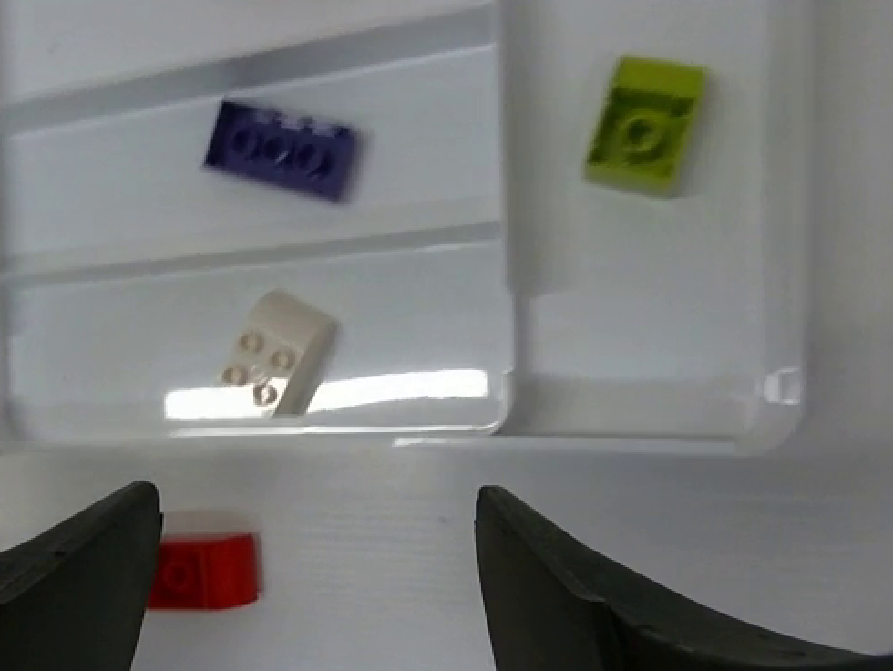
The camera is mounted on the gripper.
To move the lime green brick at (656,95) toward the middle of the image, do I slide it right or left?
a. right
b. left

b

Of the two upright gridlines in a rule-of-thirds overlay, which one, left or right, is more distant from the lime green brick at (656,95)?
a. right
b. left

b

